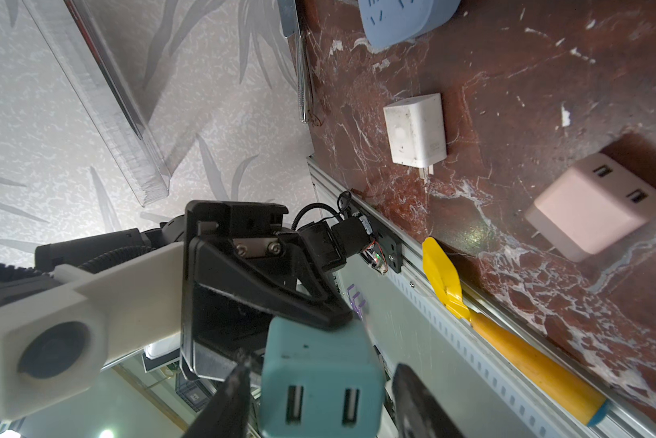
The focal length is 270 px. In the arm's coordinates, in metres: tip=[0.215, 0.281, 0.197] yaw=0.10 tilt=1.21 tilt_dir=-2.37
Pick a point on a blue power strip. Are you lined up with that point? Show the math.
Blue power strip: pixel (405, 7)
Where the gripper would land, going straight down: (359, 353)
Gap right in the picture ≈ -0.180 m, after correcting for the viewing angle (in raw pixels, the point is right of the landing spot)
Gap up in the picture ≈ -0.003 m
Picture right, in the arm's axes = (cos(yaw), sin(yaw)) = (cos(0.10), sin(0.10)) = (0.995, 0.100)
Picture up, in the arm's axes = (-sin(yaw), cos(yaw)) = (-0.100, 0.995)
Move = gap right · picture right + gap up · picture up = -0.180 · (0.995, 0.100) + (-0.003) · (-0.100, 0.995) = (-0.179, -0.021) m
Goal = tip + move = (0.215, 0.281) + (-0.179, -0.021) = (0.036, 0.260) m
Length of the move = √((-0.179)² + (-0.021)²) = 0.180 m
Lined up (within 0.02 m)? 0.180 ≥ 0.02, so no
